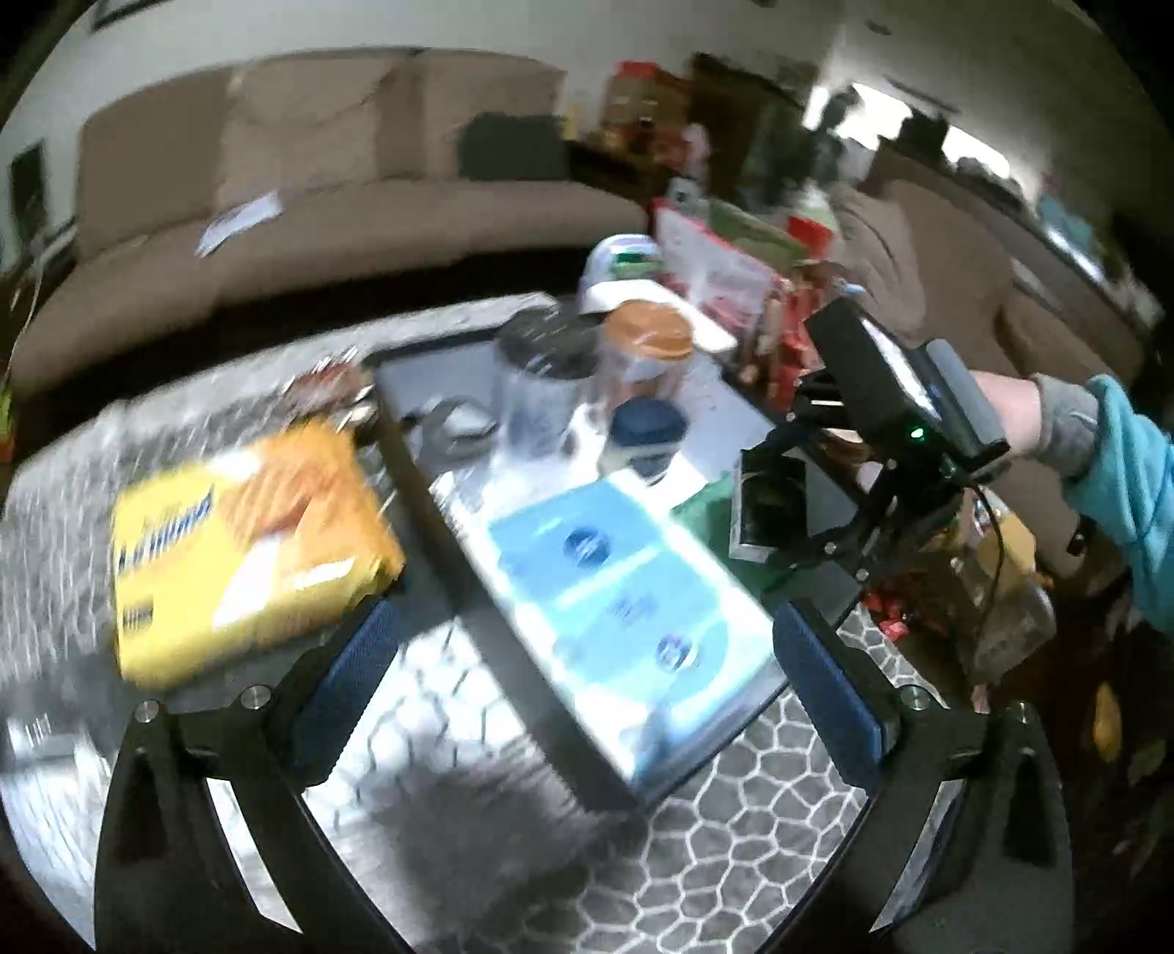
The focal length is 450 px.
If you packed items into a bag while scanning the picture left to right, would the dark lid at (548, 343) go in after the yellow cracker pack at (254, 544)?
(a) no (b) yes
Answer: b
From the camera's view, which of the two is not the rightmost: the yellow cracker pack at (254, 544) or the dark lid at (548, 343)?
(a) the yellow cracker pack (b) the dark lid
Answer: a
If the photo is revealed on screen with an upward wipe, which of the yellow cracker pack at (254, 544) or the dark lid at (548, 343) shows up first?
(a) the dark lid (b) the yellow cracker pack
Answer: b
